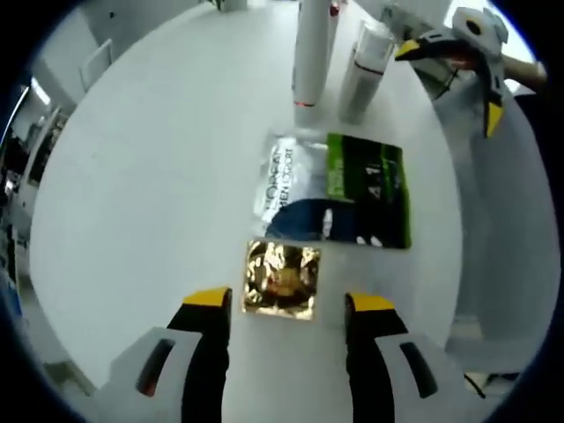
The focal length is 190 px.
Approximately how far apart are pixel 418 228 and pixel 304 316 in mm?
148

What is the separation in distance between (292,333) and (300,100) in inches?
8.63

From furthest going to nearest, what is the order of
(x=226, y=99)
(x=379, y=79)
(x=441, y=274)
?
1. (x=226, y=99)
2. (x=441, y=274)
3. (x=379, y=79)

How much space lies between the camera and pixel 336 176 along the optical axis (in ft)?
0.578

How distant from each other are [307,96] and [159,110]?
23.0 cm

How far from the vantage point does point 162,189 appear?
0.176 meters

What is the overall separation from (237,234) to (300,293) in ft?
0.250

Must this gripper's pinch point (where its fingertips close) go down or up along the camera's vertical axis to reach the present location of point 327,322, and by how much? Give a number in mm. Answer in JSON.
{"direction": "down", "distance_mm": 50}

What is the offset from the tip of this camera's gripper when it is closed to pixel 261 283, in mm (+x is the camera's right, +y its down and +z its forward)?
(-19, 12, 28)

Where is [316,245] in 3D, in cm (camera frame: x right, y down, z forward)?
(2.7, 3.0, 16.2)

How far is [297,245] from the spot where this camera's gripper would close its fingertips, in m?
0.044

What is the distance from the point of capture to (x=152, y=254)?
15.6cm

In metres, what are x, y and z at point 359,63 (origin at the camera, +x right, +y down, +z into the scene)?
(0.065, -0.131, 0.118)

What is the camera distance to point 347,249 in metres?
0.161

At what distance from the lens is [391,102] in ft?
0.716

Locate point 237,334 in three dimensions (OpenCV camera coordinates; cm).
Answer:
(-4.4, 11.2, 13.9)

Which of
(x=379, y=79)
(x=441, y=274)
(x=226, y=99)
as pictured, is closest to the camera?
(x=379, y=79)

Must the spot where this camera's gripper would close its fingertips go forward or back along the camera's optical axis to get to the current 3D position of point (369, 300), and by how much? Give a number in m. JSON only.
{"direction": "back", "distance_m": 0.038}

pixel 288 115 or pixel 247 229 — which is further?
pixel 288 115

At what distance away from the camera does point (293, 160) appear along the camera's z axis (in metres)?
0.182

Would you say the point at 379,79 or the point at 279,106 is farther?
the point at 279,106

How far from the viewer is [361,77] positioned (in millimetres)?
131

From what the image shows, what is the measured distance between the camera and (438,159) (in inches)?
7.60

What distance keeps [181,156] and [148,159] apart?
55 millimetres

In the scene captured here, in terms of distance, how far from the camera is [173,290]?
0.148 m

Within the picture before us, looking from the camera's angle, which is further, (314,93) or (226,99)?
(226,99)

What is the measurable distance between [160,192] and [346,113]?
0.228 m
